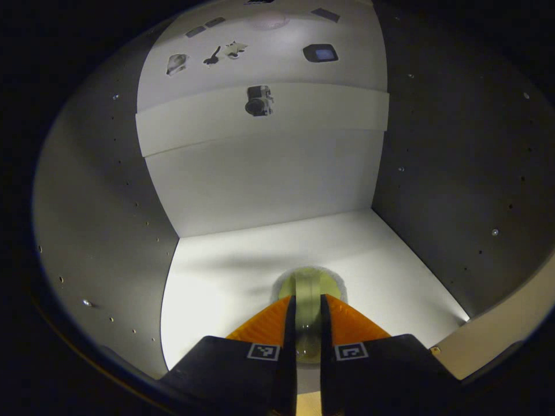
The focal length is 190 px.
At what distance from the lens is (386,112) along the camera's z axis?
21.1 centimetres

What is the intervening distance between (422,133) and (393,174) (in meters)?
0.093

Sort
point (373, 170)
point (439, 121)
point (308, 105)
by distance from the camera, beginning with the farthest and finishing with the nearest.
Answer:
point (373, 170)
point (308, 105)
point (439, 121)

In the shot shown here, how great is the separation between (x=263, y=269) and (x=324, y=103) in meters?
0.263

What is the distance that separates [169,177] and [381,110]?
0.329m

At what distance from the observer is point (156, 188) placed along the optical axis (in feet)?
0.757

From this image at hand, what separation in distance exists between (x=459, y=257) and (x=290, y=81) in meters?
0.316

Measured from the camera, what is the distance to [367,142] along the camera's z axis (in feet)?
0.793

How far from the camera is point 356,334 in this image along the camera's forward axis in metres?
0.070

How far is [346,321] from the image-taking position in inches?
3.44

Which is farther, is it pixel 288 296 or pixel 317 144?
pixel 317 144

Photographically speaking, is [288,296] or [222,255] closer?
[288,296]

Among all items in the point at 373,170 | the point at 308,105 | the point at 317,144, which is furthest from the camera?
the point at 373,170

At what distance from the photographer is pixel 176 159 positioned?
0.712 feet

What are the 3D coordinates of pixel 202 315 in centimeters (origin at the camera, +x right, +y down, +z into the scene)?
(-9.5, 14.2, 17.1)

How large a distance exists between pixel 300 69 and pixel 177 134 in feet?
0.602

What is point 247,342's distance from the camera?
68 millimetres

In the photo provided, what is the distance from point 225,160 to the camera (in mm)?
232

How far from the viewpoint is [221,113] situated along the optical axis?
194 mm

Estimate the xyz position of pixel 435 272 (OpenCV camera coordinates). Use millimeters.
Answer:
(200, 98, 160)

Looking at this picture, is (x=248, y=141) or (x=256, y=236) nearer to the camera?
(x=248, y=141)

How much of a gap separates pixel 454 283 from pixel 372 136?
0.870 feet

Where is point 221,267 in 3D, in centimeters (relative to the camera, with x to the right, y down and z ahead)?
(-8.1, 9.4, 23.9)
